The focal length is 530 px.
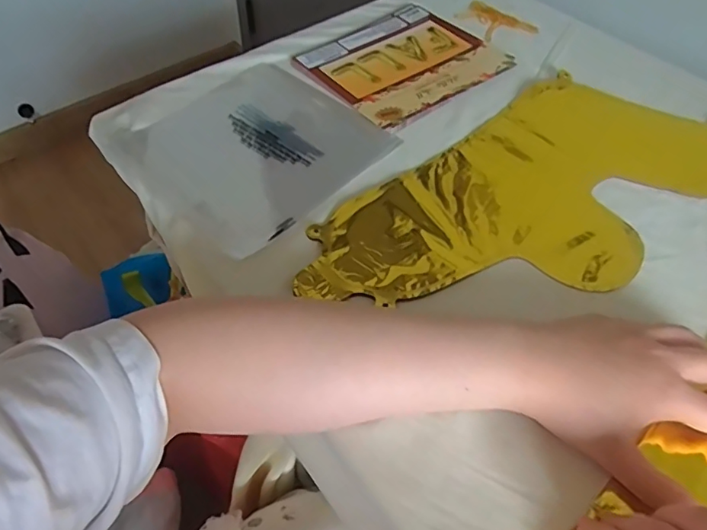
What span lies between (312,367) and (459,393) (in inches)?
3.49

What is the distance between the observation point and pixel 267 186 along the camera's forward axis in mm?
475

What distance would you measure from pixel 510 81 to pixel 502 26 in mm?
129

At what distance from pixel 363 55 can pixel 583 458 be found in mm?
473

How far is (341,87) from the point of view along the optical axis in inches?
22.41

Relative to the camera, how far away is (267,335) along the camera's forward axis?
317 millimetres

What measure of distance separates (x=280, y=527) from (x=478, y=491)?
264 mm

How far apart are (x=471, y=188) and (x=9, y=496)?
40.4 centimetres

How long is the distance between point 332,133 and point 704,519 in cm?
40.9

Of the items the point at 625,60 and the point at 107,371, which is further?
the point at 625,60

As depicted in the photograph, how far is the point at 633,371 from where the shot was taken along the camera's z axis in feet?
1.081

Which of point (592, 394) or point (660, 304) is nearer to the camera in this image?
point (592, 394)

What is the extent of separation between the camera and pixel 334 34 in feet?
2.136

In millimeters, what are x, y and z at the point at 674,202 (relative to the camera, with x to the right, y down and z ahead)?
(283, -56, 491)

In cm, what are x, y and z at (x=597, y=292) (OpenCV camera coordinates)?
(18.7, 2.1, 42.2)

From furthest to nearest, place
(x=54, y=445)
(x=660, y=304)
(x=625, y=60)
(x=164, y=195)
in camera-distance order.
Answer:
(x=625, y=60) → (x=164, y=195) → (x=660, y=304) → (x=54, y=445)

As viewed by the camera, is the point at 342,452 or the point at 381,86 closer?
the point at 342,452

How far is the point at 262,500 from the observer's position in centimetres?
57.4

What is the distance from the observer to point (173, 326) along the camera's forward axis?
31.9 centimetres

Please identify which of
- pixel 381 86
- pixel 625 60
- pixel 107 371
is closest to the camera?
pixel 107 371

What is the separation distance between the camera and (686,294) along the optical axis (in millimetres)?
426

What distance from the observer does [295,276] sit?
1.385ft

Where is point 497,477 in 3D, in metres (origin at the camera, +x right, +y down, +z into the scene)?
(0.087, 0.130, 0.331)
